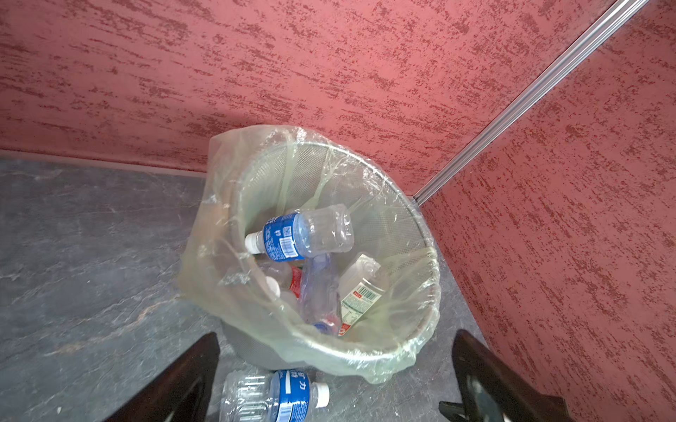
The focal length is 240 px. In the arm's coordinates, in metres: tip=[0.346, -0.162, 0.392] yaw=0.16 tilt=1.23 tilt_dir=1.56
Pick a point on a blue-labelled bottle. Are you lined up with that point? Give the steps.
Blue-labelled bottle: pixel (301, 235)
Spot straight below the gripper: (217, 410)
Error right in the image ≈ 0.027 m
Error up in the image ≈ 0.151 m
Image right, in the arm's axes = (cos(yaw), sin(yaw)) = (cos(0.16), sin(0.16)) = (0.987, 0.159)
Image up, in the arm's axes = (-sin(yaw), cos(yaw)) = (-0.159, 0.987)
Move = error right × image right + error up × image up = 0.027 × (0.987, 0.159) + 0.151 × (-0.159, 0.987) = (0.003, 0.153) m
Target = tip + move = (0.346, -0.162) + (0.003, 0.153) = (0.349, -0.009) m
Length of the move = √(0.003² + 0.153²) = 0.153 m
Lined up (within 0.02 m)? 0.153 ≥ 0.02, so no
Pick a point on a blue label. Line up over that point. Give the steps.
Blue label: pixel (294, 383)
Spot straight below the gripper: (217, 410)
Error right in the image ≈ 0.093 m
Error up in the image ≈ 0.029 m
Image right, in the arm's axes = (cos(yaw), sin(yaw)) = (cos(0.16), sin(0.16)) = (0.987, 0.159)
Image up, in the arm's axes = (-sin(yaw), cos(yaw)) = (-0.159, 0.987)
Move = error right × image right + error up × image up = 0.093 × (0.987, 0.159) + 0.029 × (-0.159, 0.987) = (0.087, 0.043) m
Target = tip + move = (0.346, -0.162) + (0.087, 0.043) = (0.433, -0.119) m
Length of the move = √(0.087² + 0.043²) = 0.097 m
Already lined up (within 0.02 m)? 0.097 ≥ 0.02, so no
